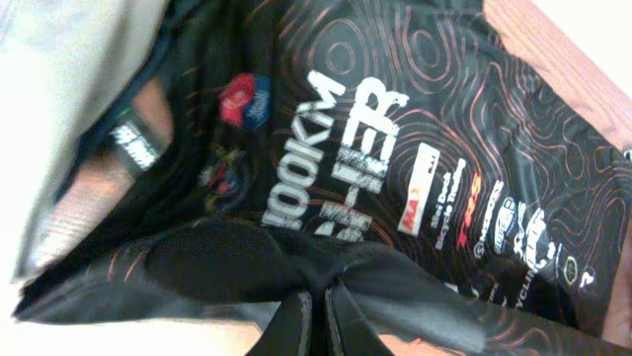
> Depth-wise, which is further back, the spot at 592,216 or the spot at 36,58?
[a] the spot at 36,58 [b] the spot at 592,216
[b] the spot at 592,216
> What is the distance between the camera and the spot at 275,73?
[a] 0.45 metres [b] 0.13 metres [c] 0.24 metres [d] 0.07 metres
[c] 0.24 metres
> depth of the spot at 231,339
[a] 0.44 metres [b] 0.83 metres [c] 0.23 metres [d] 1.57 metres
[c] 0.23 metres
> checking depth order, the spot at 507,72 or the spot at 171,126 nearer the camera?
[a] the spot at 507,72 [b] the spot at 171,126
[b] the spot at 171,126
